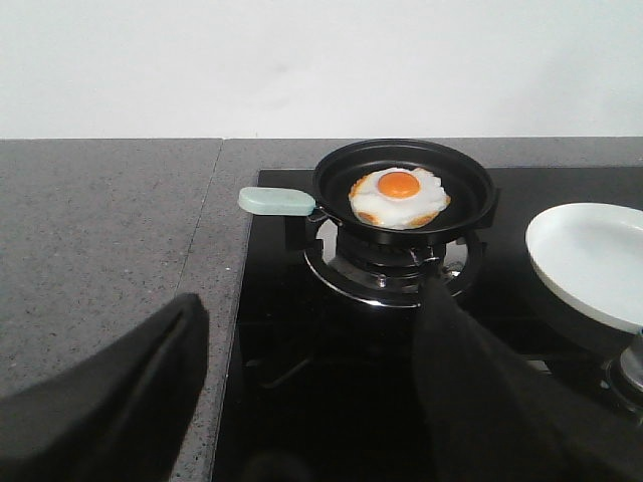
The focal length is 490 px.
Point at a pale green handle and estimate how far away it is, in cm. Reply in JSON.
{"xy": [273, 201], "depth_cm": 37.7}
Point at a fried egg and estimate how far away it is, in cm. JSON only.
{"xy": [394, 198], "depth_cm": 45.2}
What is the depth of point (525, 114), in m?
0.709
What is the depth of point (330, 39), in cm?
64.1
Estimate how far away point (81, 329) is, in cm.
42.2
